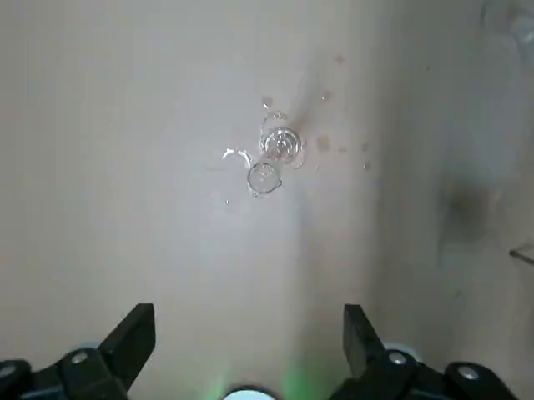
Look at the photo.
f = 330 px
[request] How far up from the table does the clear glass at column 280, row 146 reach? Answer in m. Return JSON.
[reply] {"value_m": 0.238}
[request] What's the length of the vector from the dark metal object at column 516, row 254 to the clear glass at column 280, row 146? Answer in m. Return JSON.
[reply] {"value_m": 0.443}
